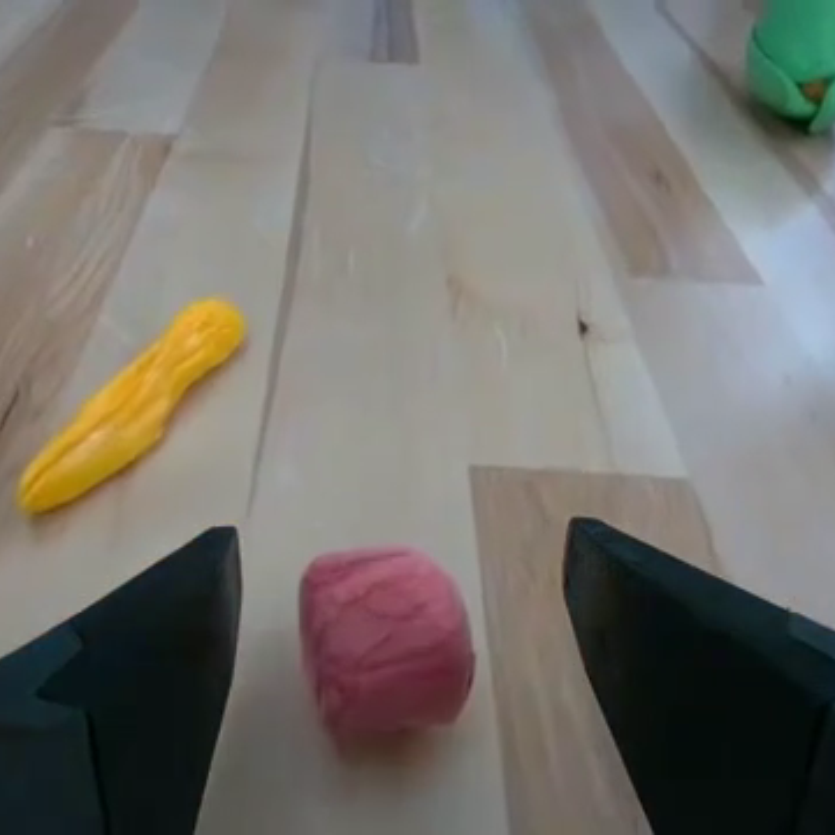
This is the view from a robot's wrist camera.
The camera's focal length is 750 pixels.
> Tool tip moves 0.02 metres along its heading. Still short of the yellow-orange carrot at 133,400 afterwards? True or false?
True
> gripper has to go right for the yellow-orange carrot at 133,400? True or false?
False
